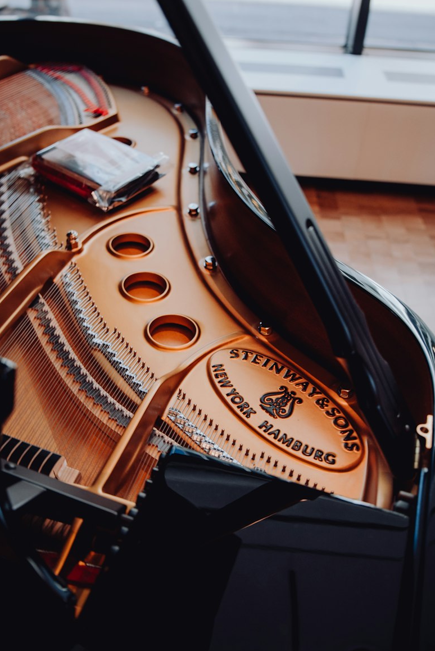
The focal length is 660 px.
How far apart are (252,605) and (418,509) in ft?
1.35

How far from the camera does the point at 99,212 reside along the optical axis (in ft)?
8.34

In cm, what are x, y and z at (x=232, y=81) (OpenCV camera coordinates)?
(3, -57, 152)

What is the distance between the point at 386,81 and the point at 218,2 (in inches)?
75.6

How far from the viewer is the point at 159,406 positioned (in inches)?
69.8

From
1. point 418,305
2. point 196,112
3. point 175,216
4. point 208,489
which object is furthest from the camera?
point 418,305

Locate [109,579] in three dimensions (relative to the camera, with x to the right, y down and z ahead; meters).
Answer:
(-0.21, 0.49, 1.26)

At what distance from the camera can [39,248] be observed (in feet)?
7.60

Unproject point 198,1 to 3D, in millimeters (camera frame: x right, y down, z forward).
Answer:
(-46, -765, 1528)

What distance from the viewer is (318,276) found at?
1452 mm

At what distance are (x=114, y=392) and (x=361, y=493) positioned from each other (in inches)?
28.3

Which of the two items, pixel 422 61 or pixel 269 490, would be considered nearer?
pixel 269 490

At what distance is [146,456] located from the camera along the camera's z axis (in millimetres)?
1665

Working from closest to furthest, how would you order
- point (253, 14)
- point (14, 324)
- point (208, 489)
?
point (208, 489), point (14, 324), point (253, 14)

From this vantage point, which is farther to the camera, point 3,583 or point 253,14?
point 253,14

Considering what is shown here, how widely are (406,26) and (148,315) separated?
171 inches

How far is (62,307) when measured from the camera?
2.08 meters

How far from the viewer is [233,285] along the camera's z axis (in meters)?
2.22

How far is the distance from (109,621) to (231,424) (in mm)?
682

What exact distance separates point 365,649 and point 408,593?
0.46 ft

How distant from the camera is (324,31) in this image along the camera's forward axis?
17.7 feet

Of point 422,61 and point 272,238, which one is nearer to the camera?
point 272,238

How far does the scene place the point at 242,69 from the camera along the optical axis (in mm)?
4665
